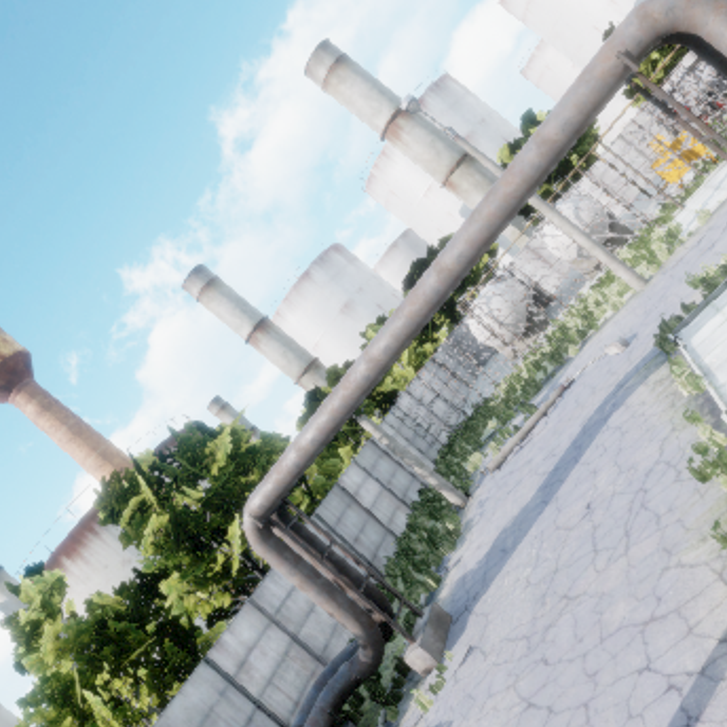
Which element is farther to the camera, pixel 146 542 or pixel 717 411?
pixel 146 542

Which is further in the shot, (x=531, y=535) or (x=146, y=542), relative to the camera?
(x=146, y=542)

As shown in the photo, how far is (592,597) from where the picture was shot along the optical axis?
10.7 meters

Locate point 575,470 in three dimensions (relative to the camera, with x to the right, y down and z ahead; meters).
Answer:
(4.90, 2.62, 16.19)

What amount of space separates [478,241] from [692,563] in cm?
585

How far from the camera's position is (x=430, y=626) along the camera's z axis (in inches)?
573

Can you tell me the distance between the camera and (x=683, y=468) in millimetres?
11603

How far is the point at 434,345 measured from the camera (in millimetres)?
56567

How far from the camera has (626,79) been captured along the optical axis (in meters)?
11.7

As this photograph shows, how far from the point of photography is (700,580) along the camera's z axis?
8707 mm

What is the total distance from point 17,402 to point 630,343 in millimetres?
66297

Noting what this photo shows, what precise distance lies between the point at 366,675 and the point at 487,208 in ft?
32.8

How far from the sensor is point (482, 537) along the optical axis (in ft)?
60.4

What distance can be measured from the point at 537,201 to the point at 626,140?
91.6ft

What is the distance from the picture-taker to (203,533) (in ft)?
69.4

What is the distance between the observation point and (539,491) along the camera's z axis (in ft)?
56.7

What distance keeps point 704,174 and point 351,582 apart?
25065 millimetres

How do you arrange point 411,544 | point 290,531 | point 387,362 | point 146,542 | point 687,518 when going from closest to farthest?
point 687,518
point 387,362
point 290,531
point 146,542
point 411,544

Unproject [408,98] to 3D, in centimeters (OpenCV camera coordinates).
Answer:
(134, -847, 2381)

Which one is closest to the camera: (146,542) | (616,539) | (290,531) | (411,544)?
(616,539)

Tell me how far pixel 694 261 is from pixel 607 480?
35.6ft

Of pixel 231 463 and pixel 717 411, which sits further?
pixel 231 463

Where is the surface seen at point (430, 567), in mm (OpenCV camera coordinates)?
(2003, 6397, 20508)
